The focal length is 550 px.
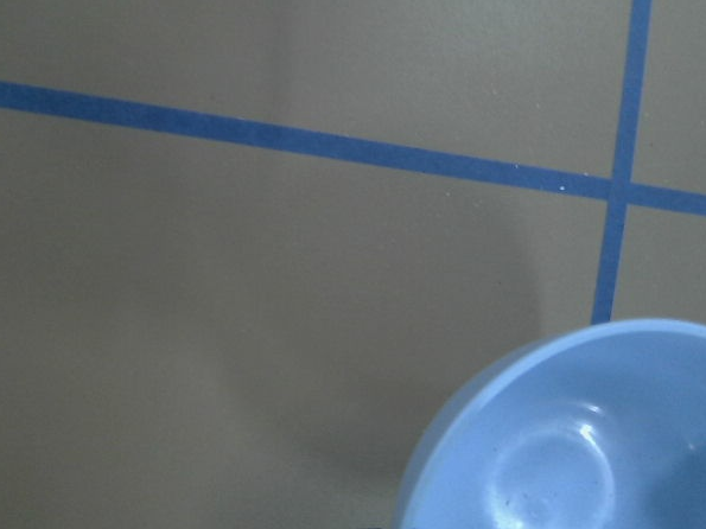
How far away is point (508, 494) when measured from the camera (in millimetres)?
194

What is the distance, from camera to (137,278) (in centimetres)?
21.0

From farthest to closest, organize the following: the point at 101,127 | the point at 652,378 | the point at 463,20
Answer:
1. the point at 463,20
2. the point at 101,127
3. the point at 652,378

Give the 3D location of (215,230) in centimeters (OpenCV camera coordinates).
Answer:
(-5.4, -1.3, 21.4)

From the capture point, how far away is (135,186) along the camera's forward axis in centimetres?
20.9

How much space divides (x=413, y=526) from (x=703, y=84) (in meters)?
0.226

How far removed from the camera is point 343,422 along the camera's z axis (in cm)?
22.8

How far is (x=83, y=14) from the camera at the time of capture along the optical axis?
202mm

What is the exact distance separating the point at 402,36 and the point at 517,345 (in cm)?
13.8

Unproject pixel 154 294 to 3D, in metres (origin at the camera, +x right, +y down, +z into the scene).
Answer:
(-0.076, 0.012, 0.212)

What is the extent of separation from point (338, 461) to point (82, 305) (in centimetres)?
11.9

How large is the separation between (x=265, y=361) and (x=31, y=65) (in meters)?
0.140

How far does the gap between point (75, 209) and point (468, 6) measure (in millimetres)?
175

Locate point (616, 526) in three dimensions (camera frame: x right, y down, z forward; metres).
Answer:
(0.094, 0.093, 0.196)

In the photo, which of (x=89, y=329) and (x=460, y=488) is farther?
(x=89, y=329)

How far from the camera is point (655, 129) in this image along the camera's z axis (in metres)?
0.245

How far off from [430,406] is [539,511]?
0.058 m

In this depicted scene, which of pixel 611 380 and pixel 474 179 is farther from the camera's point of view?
pixel 474 179

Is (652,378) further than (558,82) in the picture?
No

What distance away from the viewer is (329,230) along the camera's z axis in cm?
22.2

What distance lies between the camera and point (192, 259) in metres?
0.213

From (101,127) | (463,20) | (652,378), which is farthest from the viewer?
(463,20)

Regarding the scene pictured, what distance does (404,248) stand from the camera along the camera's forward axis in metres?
0.228
